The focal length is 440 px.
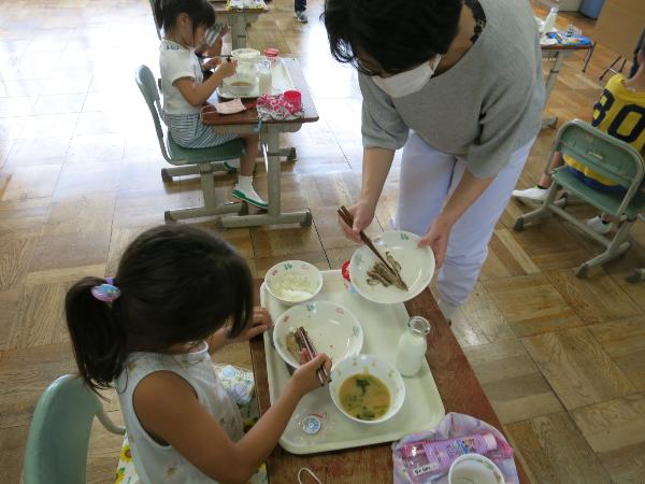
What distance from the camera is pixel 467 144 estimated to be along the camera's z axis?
125cm

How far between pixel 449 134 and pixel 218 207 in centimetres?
161

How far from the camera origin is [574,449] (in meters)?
1.61

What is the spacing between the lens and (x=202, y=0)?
6.50 ft

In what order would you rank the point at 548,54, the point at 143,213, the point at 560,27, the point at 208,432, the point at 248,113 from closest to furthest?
the point at 208,432 → the point at 248,113 → the point at 143,213 → the point at 548,54 → the point at 560,27

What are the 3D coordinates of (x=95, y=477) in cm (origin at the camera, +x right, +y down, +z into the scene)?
(-76, 79, 148)

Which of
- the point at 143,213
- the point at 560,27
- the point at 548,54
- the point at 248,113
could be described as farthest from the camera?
the point at 560,27

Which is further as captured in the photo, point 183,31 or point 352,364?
point 183,31

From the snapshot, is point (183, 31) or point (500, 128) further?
point (183, 31)

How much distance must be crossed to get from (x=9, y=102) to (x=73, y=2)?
2.71 m

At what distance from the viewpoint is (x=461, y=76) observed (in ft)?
3.35

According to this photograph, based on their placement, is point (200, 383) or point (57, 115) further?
point (57, 115)

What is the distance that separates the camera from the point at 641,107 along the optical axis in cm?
204

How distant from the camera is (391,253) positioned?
1.24 metres

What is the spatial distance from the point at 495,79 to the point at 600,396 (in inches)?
57.8

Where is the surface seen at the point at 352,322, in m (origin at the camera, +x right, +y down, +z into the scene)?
(0.07, 0.20, 1.09)

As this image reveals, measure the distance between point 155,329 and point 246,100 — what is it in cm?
153

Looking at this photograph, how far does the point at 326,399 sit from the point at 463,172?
845 millimetres

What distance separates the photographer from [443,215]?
4.05 feet

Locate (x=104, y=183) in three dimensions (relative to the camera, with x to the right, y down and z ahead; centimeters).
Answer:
(-135, -36, 272)

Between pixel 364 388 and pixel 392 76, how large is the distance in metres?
0.67

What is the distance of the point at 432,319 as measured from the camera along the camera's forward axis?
1.11 m

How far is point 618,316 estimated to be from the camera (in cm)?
211
